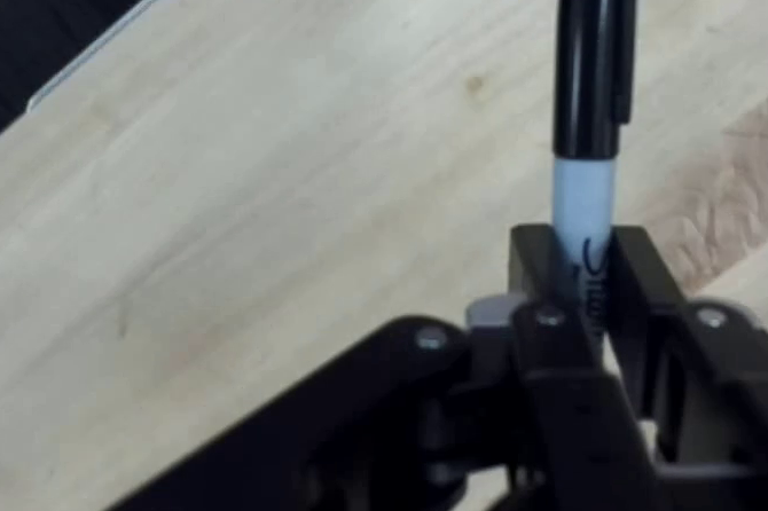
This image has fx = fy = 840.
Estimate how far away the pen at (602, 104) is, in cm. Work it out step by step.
Actual size ~ 1.4 cm
Endpoints: (555, 103), (629, 106)
Size in pixels = sqrt((629 - 555)**2 + (106 - 103)**2) = 74 px
Depth = focal length * actual size / size in pixels = 840 * 1.4 / 74 = 15.9 cm
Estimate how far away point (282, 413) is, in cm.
10.3
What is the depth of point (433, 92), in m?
0.279
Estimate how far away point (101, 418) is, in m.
0.305
